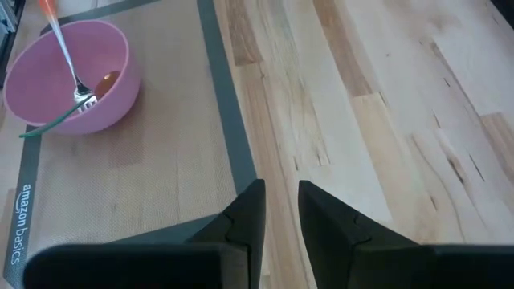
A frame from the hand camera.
Q: I'm trying to aim at the bowl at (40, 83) — tell me the sideways and up/down shift. In centimeters, please. Roughly is fine.
A: Left by 28 centimeters; up by 2 centimeters.
Q: Relative to the hand, does the fork fall on the left or right?
A: Left.
Q: The bowl: how far in front of the fingers, along the direction the hand points? In centimeters, please. Roughly is fine.
A: Around 23 centimeters.
Q: Forward gap along the gripper's pointing direction between gripper tips and the fork? In centimeters, please. Roughly is fine.
A: Around 23 centimeters.
